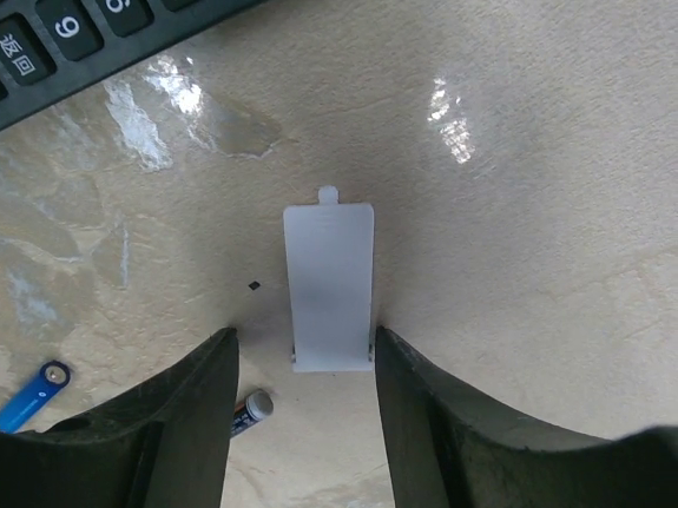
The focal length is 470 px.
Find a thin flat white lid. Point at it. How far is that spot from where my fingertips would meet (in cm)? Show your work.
Where the fingertips would meet: pixel (305, 336), depth ~ 14.9 cm
Thin flat white lid: pixel (330, 285), depth ~ 13.8 cm
Forward = object depth - fingertip depth = 13.8 - 14.9 = -1.1 cm
Right of the fingertips ~ 0.8 cm
Down from the fingertips ~ -1.6 cm
Straight-line distance = sqrt(forward**2 + right**2 + down**2) = sqrt((-1.1)**2 + 0.8**2 + (-1.6)**2) = 2.1 cm
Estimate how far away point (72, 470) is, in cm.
4.8
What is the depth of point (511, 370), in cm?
15.8
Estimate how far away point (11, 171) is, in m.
0.119
